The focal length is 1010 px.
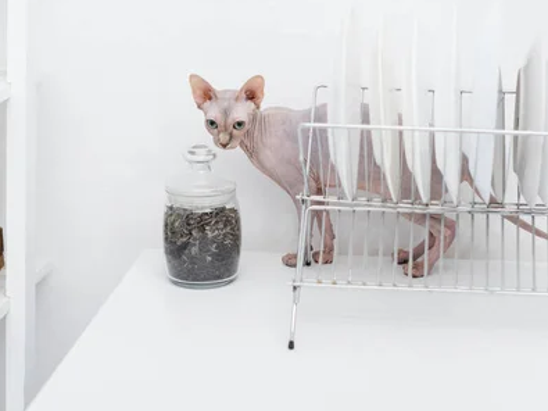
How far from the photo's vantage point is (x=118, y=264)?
5.49 feet

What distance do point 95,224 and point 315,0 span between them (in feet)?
1.68

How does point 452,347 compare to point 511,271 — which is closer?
point 452,347

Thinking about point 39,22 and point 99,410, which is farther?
point 39,22

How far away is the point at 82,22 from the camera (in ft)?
5.20

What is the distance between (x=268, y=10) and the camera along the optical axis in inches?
61.4

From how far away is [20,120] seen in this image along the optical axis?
1456mm

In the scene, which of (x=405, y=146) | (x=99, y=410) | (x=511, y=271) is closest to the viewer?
(x=99, y=410)

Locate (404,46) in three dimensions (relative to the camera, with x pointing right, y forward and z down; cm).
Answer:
(20, 151, -24)

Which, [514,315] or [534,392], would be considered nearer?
[534,392]

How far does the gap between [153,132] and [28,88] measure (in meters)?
0.23

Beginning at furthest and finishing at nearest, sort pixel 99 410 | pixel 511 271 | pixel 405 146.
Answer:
1. pixel 511 271
2. pixel 405 146
3. pixel 99 410

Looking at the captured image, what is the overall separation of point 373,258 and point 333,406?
1.80ft

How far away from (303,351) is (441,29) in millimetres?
594

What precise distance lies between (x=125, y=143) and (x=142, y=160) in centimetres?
4

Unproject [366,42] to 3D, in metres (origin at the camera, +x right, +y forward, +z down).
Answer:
(0.14, 1.51, -0.25)

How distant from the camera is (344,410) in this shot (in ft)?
3.45

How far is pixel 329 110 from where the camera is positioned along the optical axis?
126 centimetres

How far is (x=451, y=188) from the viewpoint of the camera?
4.06ft

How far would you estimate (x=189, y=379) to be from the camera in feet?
3.68

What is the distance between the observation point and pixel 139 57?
159cm

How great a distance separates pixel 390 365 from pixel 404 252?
15.0 inches

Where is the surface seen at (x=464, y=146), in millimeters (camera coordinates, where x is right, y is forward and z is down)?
(239, 1267, -74)
